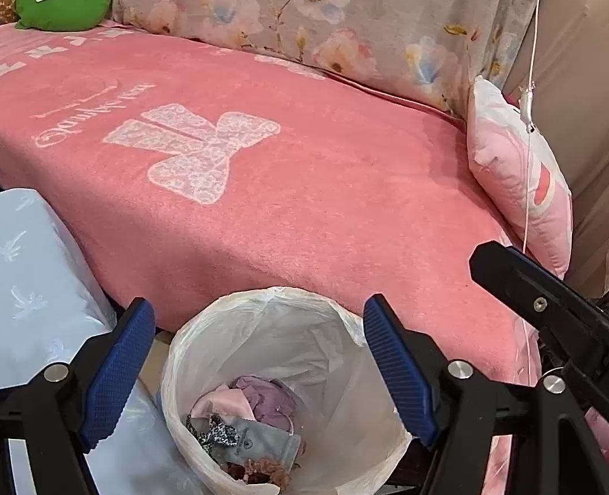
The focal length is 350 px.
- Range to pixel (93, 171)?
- About 40 centimeters from the camera.
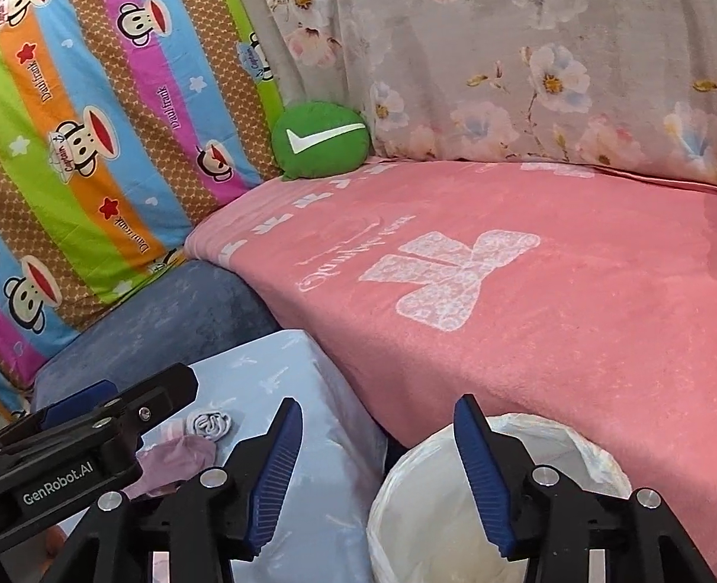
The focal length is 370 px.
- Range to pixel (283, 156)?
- About 126 centimeters from the camera.
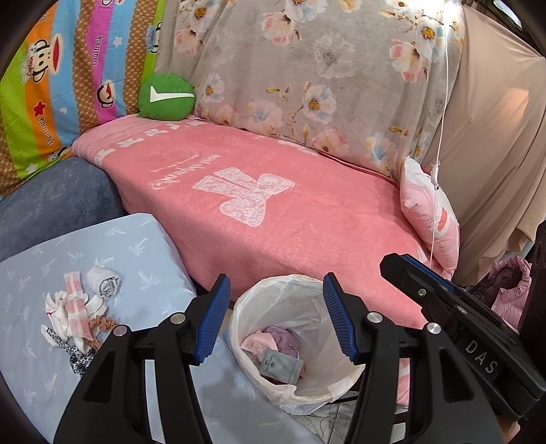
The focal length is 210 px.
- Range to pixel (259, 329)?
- About 47 centimeters from the camera.
